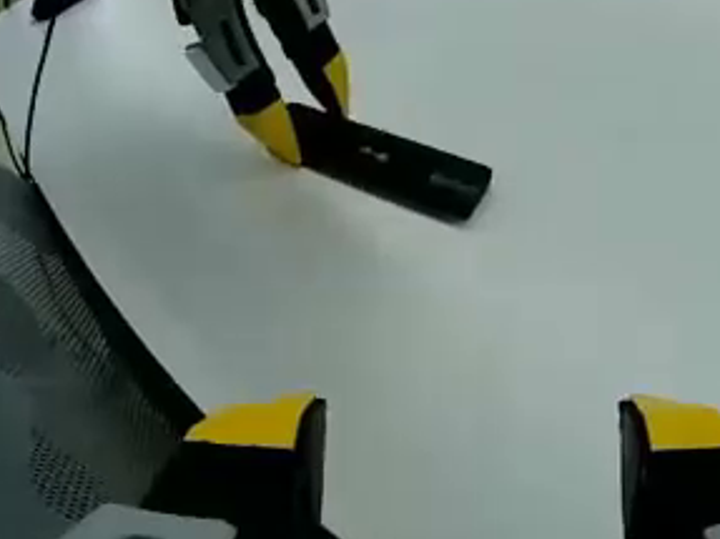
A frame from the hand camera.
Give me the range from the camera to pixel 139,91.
41.0 centimetres.
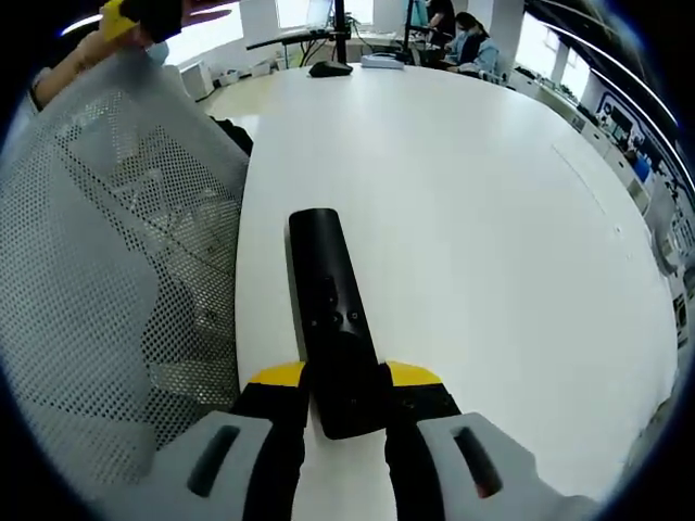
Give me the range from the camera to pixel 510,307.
13.8 centimetres.
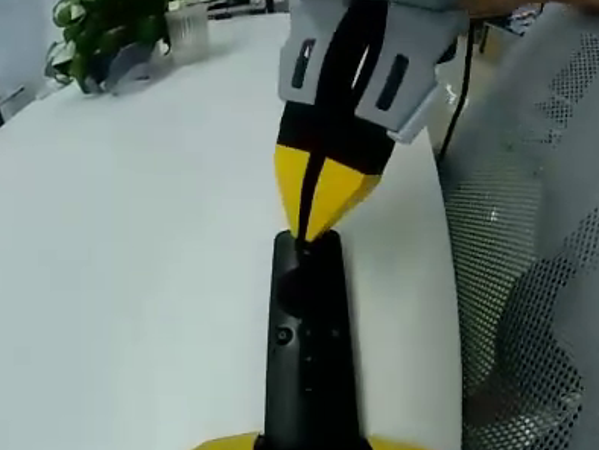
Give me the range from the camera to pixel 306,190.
15.8 centimetres.
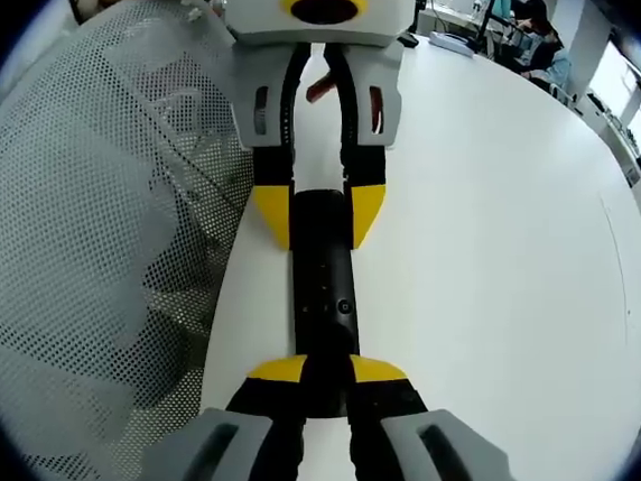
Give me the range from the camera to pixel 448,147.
20.8 centimetres.
